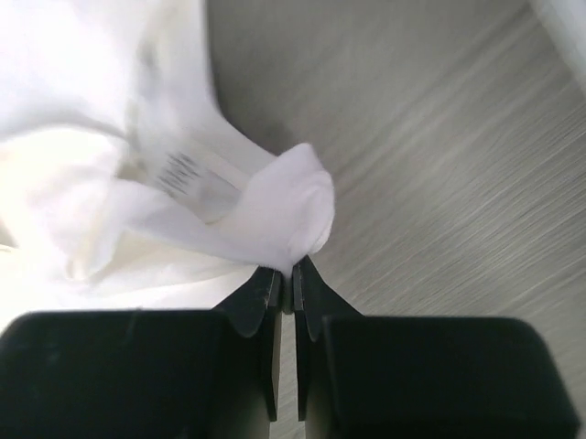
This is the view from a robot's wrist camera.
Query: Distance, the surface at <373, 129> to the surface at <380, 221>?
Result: About 5.7cm
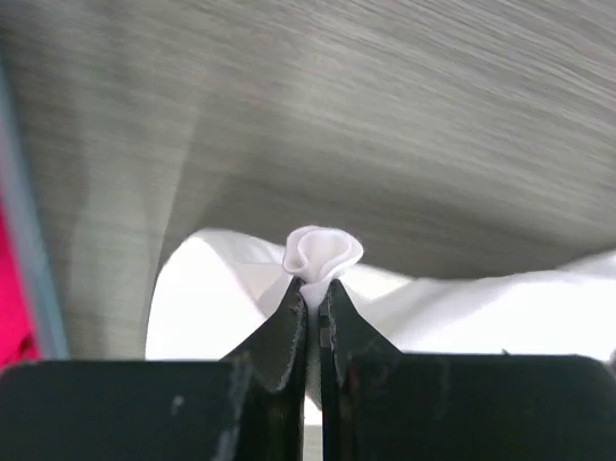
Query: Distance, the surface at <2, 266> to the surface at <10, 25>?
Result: About 11.9cm
